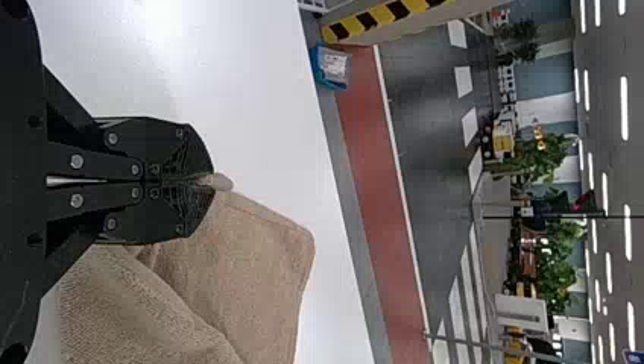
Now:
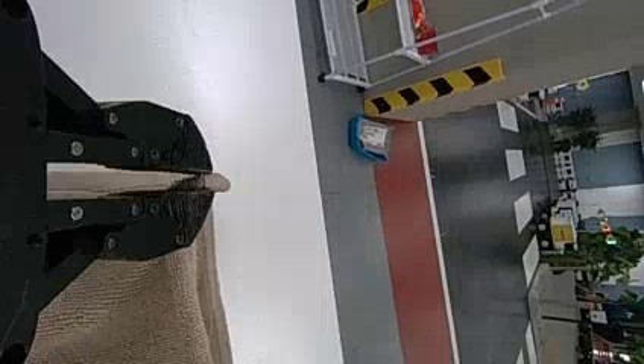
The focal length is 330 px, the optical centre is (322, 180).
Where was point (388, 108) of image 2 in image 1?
[346, 34]
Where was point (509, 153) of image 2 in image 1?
[458, 71]
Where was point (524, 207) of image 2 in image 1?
[470, 121]
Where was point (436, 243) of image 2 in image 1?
[395, 163]
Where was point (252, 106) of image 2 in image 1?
[269, 69]
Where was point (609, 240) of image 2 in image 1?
[540, 146]
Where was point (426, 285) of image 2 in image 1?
[387, 202]
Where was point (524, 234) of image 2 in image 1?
[470, 147]
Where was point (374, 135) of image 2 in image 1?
[334, 64]
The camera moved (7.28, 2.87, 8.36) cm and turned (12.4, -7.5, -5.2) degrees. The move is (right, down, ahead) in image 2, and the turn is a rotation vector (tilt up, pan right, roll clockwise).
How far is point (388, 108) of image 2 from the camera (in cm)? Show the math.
In image 1: (346, 34)
Lens distortion: small
With the camera's turn undone = (346, 34) rotated by (-12.4, 7.5, 5.2) degrees = (397, 116)
Parallax in x = 397 − 388 = 9 px, too small to triangulate
Depth ≈ 202.9 cm
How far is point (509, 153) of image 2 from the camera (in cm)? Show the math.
In image 1: (458, 71)
Lens distortion: small
With the camera's turn undone = (458, 71) rotated by (-12.4, 7.5, 5.2) degrees = (511, 156)
Parallax in y = 156 − 153 = 3 px, too small to triangulate
Depth ≈ 588.6 cm
